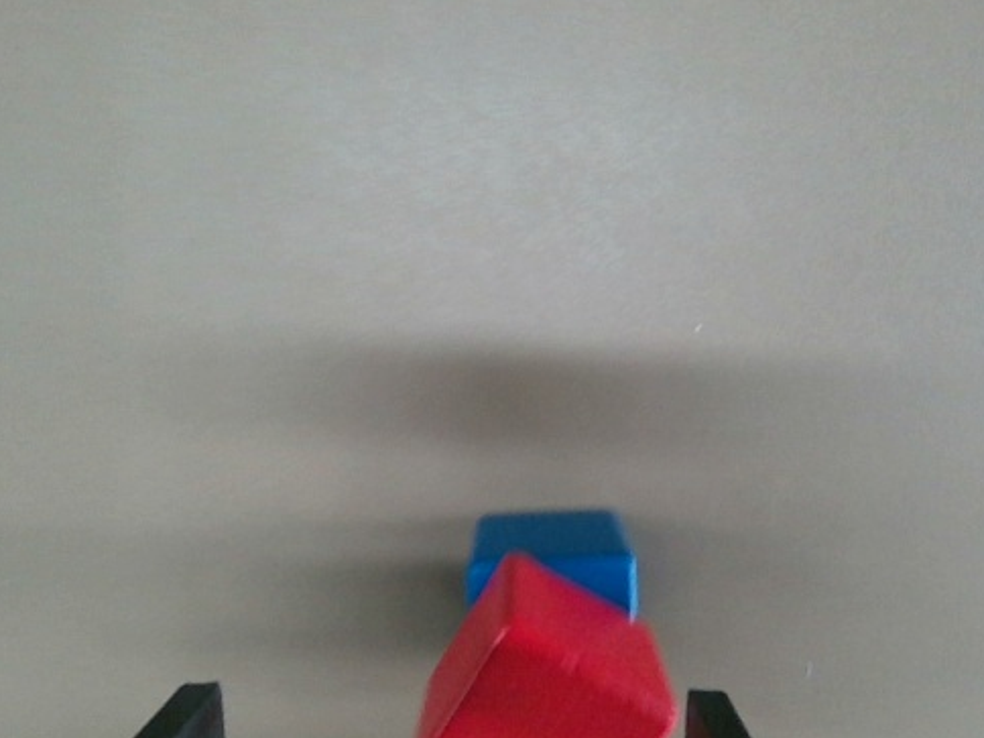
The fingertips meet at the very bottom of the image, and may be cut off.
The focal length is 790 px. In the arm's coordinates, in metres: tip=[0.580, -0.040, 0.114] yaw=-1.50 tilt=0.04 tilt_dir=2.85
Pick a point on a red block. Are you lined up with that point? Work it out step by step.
Red block: pixel (547, 710)
Going straight down, the gripper lands at: (467, 662)
Offset right in the image ≈ 0.018 m
Offset up in the image ≈ -0.009 m
Image right, in the arm's axes = (cos(yaw), sin(yaw)) = (cos(-1.50), sin(-1.50)) = (0.071, -0.997)
Image up, in the arm's axes = (-sin(yaw), cos(yaw)) = (0.997, 0.071)
Move = offset right × image right + offset up × image up = 0.018 × (0.071, -0.997) + (-0.009) × (0.997, 0.071) = (-0.008, -0.019) m
Target = tip + move = (0.580, -0.040) + (-0.008, -0.019) = (0.572, -0.059) m
Distance to move = √((-0.008)² + (-0.019)²) = 0.021 m
Lined up (within 0.02 m)? 0.021 ≥ 0.02, so no
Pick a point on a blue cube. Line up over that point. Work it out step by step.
Blue cube: pixel (554, 549)
Going straight down, the gripper lands at: (467, 662)
Offset right in the image ≈ 0.023 m
Offset up in the image ≈ 0.008 m
Image right, in the arm's axes = (cos(yaw), sin(yaw)) = (cos(-1.50), sin(-1.50)) = (0.071, -0.997)
Image up, in the arm's axes = (-sin(yaw), cos(yaw)) = (0.997, 0.071)
Move = offset right × image right + offset up × image up = 0.023 × (0.071, -0.997) + 0.008 × (0.997, 0.071) = (0.010, -0.022) m
Target = tip + move = (0.580, -0.040) + (0.010, -0.022) = (0.590, -0.062) m
Distance to move = √(0.010² + (-0.022)²) = 0.024 m
Lined up already (within 0.02 m)? 0.024 ≥ 0.02, so no
